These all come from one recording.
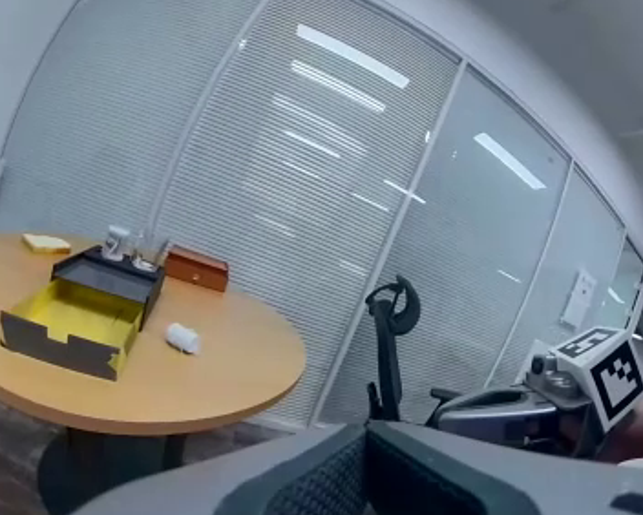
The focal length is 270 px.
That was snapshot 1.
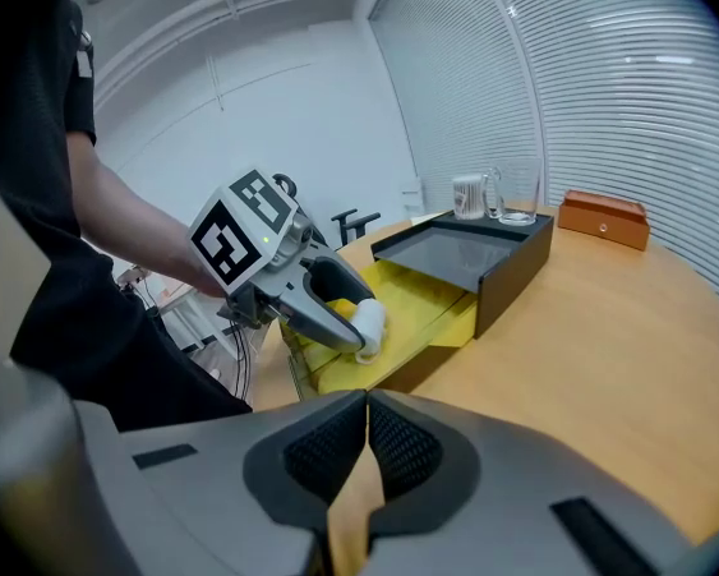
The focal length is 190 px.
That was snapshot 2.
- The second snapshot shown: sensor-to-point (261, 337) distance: 1.68 meters
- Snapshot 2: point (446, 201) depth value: 1.27 meters
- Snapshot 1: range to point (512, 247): 1.46 meters
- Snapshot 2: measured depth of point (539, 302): 0.20 meters
